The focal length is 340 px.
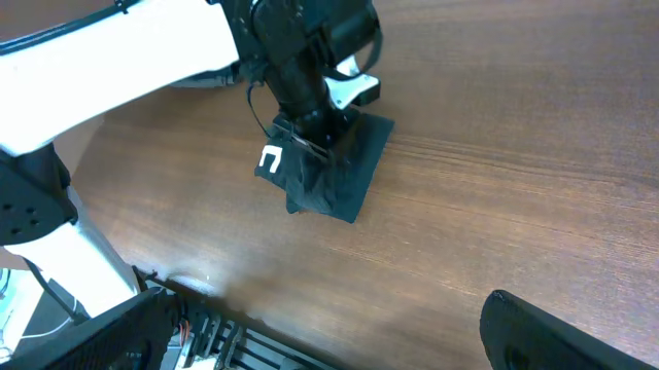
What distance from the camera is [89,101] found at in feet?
0.795

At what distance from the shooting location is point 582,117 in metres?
0.449

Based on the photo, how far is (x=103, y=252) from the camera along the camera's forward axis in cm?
36.3

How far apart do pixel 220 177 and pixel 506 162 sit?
0.506 metres

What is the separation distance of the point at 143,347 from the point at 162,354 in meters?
0.011

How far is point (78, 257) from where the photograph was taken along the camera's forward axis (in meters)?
0.338

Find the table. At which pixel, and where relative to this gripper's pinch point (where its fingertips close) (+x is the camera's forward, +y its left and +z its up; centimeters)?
(535, 153), offset (36.2, -28.8, 7.6)

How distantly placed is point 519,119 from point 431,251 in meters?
0.231

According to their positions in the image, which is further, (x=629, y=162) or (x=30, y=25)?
(x=30, y=25)

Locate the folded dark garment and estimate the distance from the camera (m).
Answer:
(350,185), 0.534 m

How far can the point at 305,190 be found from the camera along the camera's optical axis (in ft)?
1.788

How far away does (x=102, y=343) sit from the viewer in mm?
67

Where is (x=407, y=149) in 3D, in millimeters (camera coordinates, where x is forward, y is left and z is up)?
(533, -129, 55)

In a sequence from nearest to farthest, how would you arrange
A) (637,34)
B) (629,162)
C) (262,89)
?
(629,162), (637,34), (262,89)

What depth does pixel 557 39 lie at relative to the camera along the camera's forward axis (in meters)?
0.501

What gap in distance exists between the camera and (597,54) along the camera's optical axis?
47.0 cm

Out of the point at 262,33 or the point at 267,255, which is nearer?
the point at 262,33

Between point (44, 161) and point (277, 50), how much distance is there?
0.673 ft

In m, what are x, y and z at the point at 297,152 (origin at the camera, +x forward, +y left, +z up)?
(0.546, 0.048, 0.051)
